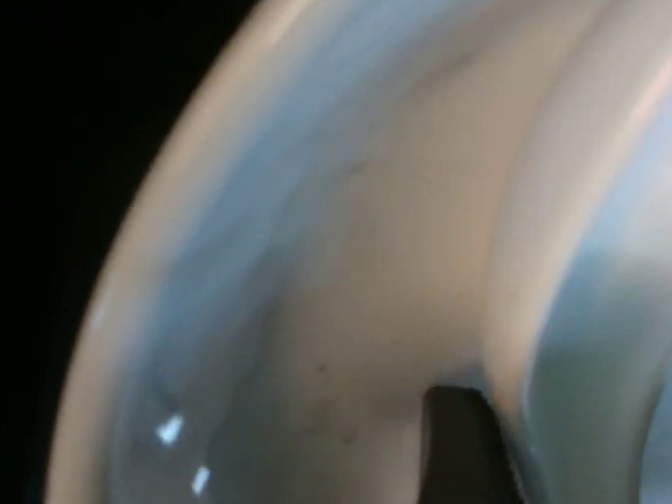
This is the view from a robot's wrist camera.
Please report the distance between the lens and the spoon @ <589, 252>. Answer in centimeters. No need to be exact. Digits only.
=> 11
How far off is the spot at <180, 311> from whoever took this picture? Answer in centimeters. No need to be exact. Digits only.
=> 10
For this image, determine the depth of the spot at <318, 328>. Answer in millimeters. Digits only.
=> 111
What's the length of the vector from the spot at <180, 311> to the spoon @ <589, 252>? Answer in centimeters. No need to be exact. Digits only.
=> 5
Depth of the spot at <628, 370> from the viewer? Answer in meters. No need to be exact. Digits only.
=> 0.12
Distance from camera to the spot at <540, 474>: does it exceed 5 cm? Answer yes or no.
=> Yes
